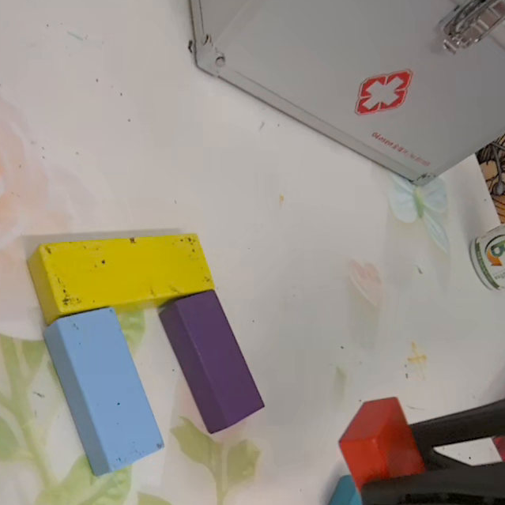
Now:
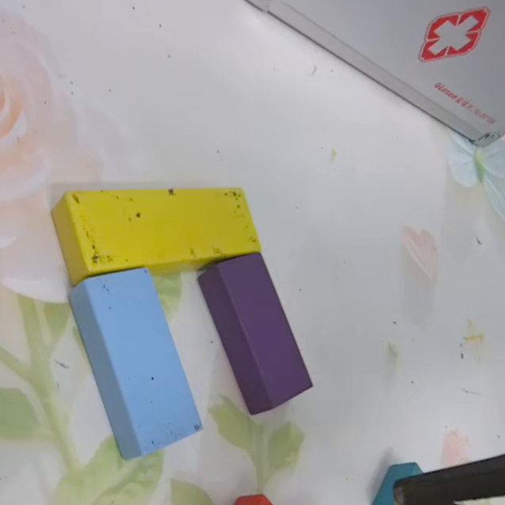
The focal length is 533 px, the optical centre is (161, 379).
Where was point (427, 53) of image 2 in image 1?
[362, 108]
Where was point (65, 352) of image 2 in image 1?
[41, 383]
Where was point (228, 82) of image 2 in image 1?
[183, 140]
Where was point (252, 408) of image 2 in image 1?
[210, 428]
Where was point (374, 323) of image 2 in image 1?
[323, 349]
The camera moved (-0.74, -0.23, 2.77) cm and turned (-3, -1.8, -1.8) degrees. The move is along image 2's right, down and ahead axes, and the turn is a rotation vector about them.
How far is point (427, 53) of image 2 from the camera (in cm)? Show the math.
Same point in image 1: (362, 108)
Lens distortion: small, but non-square pixels can throw off triangulation
Depth ≈ 33.7 cm
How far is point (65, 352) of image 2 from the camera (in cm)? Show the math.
Same point in image 1: (41, 383)
Lens distortion: small
Without the rotation = (41, 383) rotated by (3, 1.8, 1.8) degrees = (59, 352)
Parallax in x = 59 − 65 = -6 px, too small to triangulate
Depth ≈ 18.9 cm
